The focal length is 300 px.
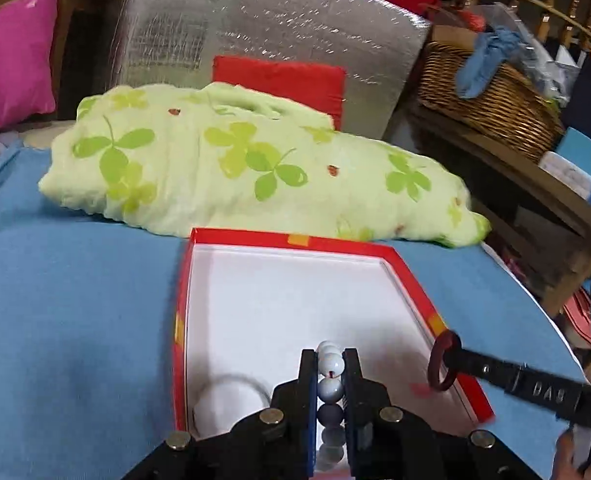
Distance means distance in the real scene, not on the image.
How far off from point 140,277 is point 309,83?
770mm

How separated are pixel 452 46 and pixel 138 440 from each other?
3.318ft

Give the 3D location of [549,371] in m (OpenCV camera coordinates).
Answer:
(0.394, 0.192, 0.303)

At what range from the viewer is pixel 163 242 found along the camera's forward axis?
34.5cm

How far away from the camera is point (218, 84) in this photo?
0.764 m

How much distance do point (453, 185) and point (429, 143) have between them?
62.9cm

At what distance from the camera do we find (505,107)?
22.91 inches

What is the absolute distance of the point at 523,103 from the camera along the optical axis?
21.90 inches

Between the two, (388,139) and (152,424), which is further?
(388,139)

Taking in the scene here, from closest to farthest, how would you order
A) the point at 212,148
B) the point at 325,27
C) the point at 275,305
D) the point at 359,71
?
the point at 275,305
the point at 212,148
the point at 325,27
the point at 359,71

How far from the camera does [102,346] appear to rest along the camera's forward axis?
0.206 metres

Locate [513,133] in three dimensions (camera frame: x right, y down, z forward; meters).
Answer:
(0.568, -0.315, 0.610)

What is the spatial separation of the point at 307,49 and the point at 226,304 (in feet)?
2.833

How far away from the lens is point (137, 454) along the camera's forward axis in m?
0.145

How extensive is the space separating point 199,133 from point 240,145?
0.199ft

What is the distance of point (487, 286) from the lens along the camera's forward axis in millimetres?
455

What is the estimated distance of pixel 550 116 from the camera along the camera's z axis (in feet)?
1.794

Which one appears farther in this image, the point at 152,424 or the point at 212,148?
the point at 212,148

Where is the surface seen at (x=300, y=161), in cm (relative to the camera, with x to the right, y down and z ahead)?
(0.5, -11.2, 41.3)

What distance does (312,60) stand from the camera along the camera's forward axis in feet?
2.746

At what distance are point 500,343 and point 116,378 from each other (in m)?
0.460

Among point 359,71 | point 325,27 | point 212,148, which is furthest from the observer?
point 359,71

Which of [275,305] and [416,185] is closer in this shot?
[275,305]
